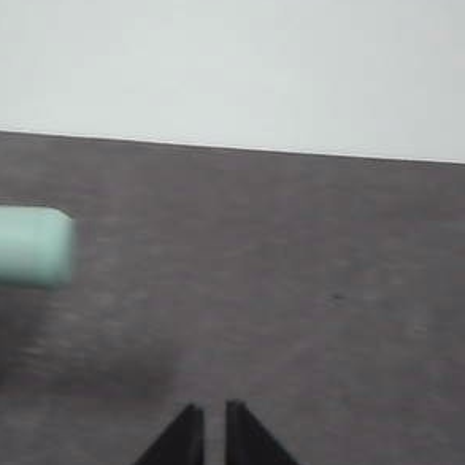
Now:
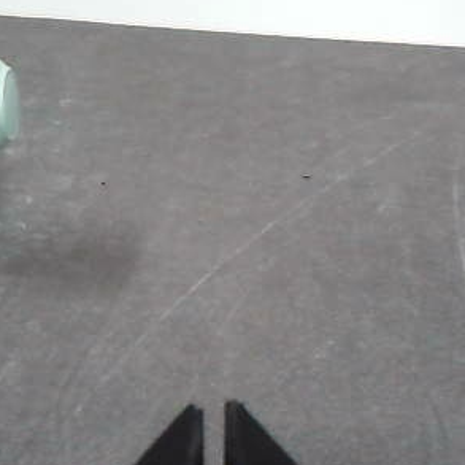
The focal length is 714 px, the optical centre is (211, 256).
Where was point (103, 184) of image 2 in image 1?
[143, 303]
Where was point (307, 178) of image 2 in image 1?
[337, 298]
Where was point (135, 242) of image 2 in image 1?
[171, 361]
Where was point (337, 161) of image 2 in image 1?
[366, 280]
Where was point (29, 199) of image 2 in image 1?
[74, 317]
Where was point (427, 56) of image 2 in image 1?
[454, 174]
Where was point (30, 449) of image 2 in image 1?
out of view
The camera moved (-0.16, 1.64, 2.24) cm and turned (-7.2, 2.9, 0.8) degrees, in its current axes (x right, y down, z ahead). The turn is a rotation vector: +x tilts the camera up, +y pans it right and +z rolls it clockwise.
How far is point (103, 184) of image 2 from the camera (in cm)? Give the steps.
Match in image 1: (143, 303)
Lens distortion: small
With the camera's turn undone = (143, 303) rotated by (7.2, -2.9, -0.8) degrees = (106, 214)
Shift in y = 214 − 184 = 30 px
Pixels from centre = 214 − 256 = -42 px
Depth = (focal length × move down − pixels from centre × move ahead) ÷ shift = (714 × 1.64 − (-42) × 2.24) ÷ 30 = (1170.96 − (-94.08)) ÷ 30 = 1265.04 ÷ 30 = 42.2 cm
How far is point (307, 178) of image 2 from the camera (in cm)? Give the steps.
Match in image 1: (337, 298)
Lens distortion: small
With the camera's turn undone = (337, 298) rotated by (7.2, -2.9, -0.8) degrees = (300, 207)
Shift in y = 207 − 178 = 29 px
Pixels from centre = 207 − 256 = -49 px
Depth = (focal length × move down − pixels from centre × move ahead) ÷ shift = (714 × 1.64 − (-49) × 2.24) ÷ 29 = (1170.96 − (-109.76)) ÷ 29 = 1280.72 ÷ 29 = 44.2 cm
